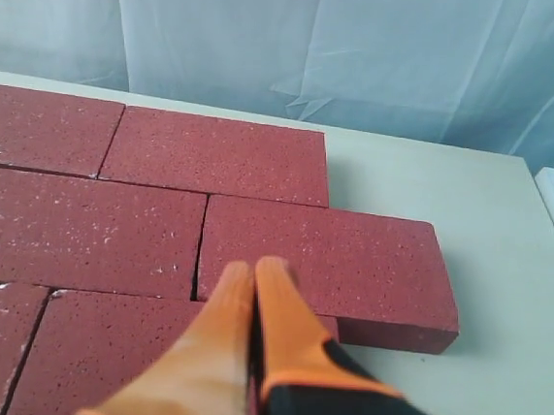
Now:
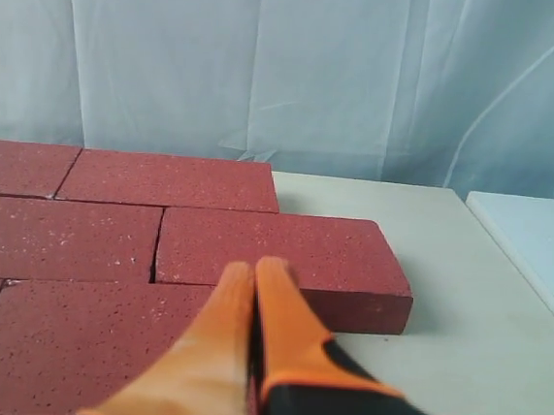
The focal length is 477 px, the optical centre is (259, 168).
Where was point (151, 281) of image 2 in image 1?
[193, 298]
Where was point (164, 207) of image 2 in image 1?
[208, 195]
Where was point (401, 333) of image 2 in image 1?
[440, 353]
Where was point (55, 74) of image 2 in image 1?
[95, 3]
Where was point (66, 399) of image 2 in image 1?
out of view
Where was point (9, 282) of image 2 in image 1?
[54, 292]
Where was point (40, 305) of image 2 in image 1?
[85, 325]
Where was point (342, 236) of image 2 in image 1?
[393, 244]
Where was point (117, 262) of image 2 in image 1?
[160, 269]
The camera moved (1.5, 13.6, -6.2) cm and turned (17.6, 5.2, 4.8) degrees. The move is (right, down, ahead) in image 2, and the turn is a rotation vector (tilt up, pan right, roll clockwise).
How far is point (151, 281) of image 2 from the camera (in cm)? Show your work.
Same point in image 1: (193, 298)
Lens distortion: small
With the camera's turn undone = (193, 298) rotated by (-17.6, -5.2, -4.8) degrees = (154, 488)
Shift in y = 488 - 281 = 207 px
Pixels from centre = 488 - 168 = 320 px
Depth = (focal length × move down - pixels from centre × move ahead) / shift = (477 × 13.6 - 320 × (-6.2)) / 207 = (6487.2 - (-1984)) / 207 = 8471.2 / 207 = 40.9 cm
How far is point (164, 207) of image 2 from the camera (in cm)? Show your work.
Same point in image 1: (208, 195)
Lens distortion: small
With the camera's turn undone = (208, 195) rotated by (-17.6, -5.2, -4.8) degrees = (167, 358)
Shift in y = 358 - 207 = 151 px
Pixels from centre = 358 - 168 = 190 px
Depth = (focal length × move down - pixels from centre × move ahead) / shift = (477 × 13.6 - 190 × (-6.2)) / 151 = (6487.2 - (-1178)) / 151 = 7665.2 / 151 = 50.8 cm
